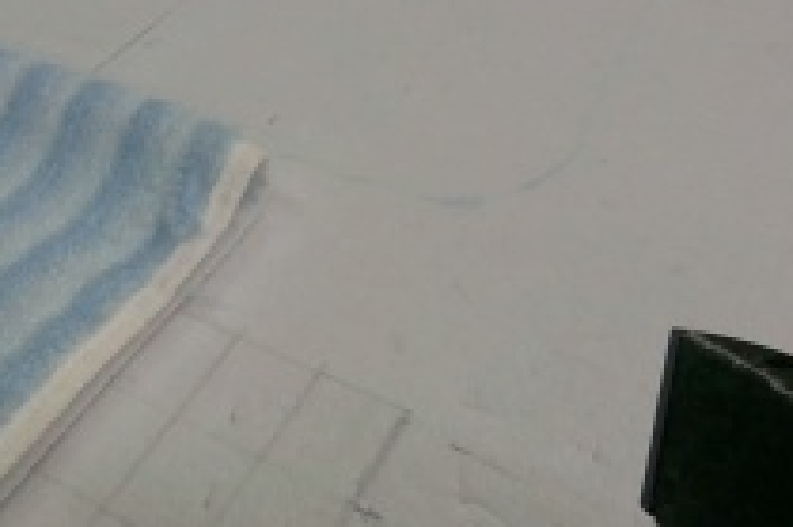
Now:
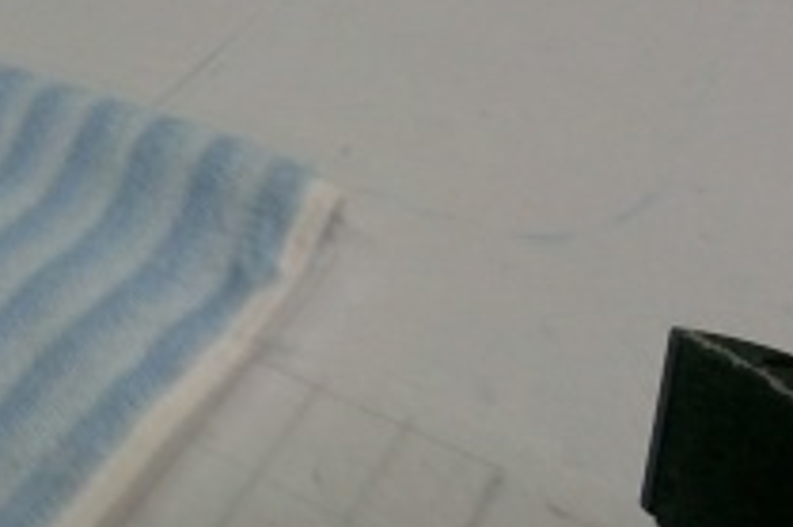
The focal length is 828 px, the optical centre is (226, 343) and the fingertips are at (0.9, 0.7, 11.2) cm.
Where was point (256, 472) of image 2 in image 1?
[174, 412]
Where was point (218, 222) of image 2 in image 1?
[146, 181]
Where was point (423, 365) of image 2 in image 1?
[337, 316]
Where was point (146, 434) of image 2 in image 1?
[68, 376]
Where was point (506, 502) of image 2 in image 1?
[411, 441]
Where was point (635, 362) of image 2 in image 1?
[537, 316]
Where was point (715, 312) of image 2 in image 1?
[614, 275]
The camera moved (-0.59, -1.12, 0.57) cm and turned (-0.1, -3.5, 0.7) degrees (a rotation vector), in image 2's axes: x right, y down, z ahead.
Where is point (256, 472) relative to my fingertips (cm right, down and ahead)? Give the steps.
Match in image 1: (174, 412)
Lens distortion: small
With the camera's turn undone = (174, 412) rotated by (0.1, 3.5, -0.7) degrees = (225, 411)
Parallax in y = 411 - 472 = -61 px
Pixels from centre = 411 - 343 = 68 px
Depth = (focal length · move down - pixels from centre · move ahead) / parallax = (828 · (-1.12) - 68 · 0.57) / (-61) = (-927.36 - 38.76) / (-61) = -966.12 / (-61) = 15.8 cm
Right of the camera = (x - centre x) · depth / focal length = (256 - 226) · 15.8 / 828 = 0.6 cm
Down from the camera = (y - centre y) · depth / focal length = (472 - 343) · 15.8 / 828 = 2.5 cm
Offset = (right, down, depth) - fingertips = (0.6, 2.5, 15.8) - (0.9, 0.7, 11.2) = (-0.3, 1.8, 4.6) cm
Between the fingers? no
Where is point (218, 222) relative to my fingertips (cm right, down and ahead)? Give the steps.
Match in image 1: (146, 181)
Lens distortion: small
With the camera's turn undone = (146, 181) rotated by (0.1, 3.5, -0.7) degrees = (195, 181)
Parallax in y = 181 - 222 = -41 px
Pixels from centre = 181 - 343 = -162 px
Depth = (focal length · move down - pixels from centre · move ahead) / parallax = (828 · (-1.12) - (-162) · 0.57) / (-41) = (-927.36 - (-92.34)) / (-41) = -835.02 / (-41) = 20.4 cm
Right of the camera = (x - centre x) · depth / focal length = (218 - 226) · 20.4 / 828 = -0.2 cm
Down from the camera = (y - centre y) · depth / focal length = (222 - 343) · 20.4 / 828 = -3.0 cm
Offset = (right, down, depth) - fingertips = (-0.2, -3.0, 20.4) - (0.9, 0.7, 11.2) = (-1.1, -3.7, 9.2) cm
Between the fingers? no
